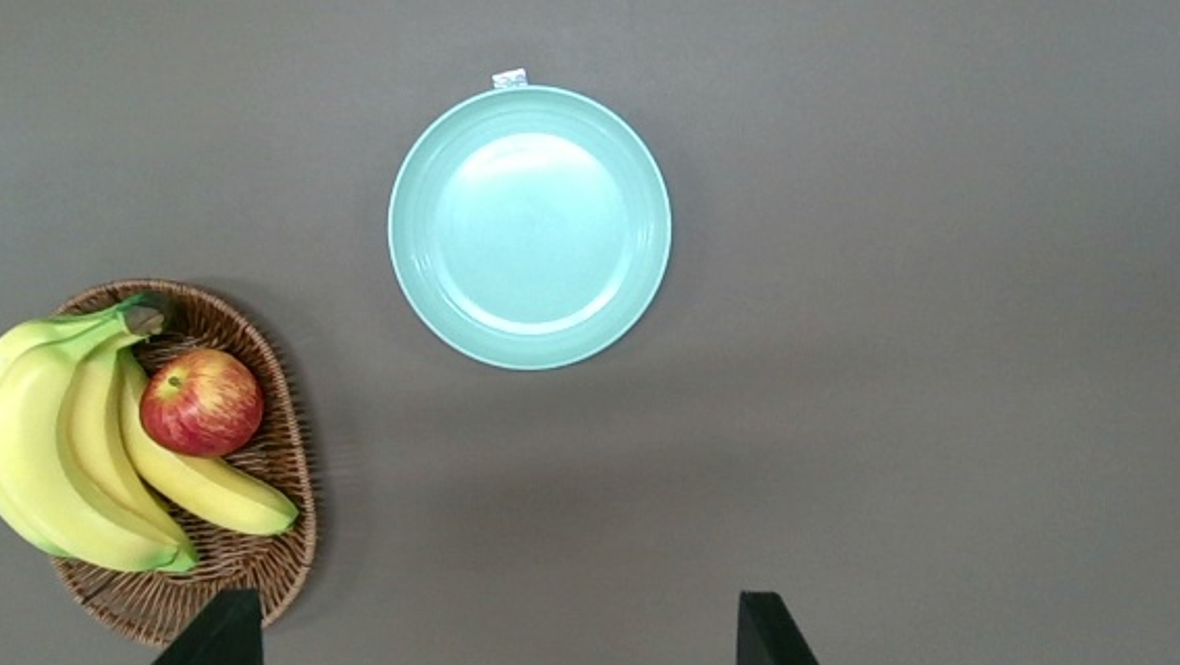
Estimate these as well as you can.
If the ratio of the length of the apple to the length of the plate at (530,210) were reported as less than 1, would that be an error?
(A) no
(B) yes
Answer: (A)
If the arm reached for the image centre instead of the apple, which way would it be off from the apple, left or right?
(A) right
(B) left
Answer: (A)
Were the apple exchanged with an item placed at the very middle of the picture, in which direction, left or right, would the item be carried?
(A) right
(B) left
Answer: (B)
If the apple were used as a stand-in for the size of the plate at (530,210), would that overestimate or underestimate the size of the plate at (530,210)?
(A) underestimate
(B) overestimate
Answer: (A)
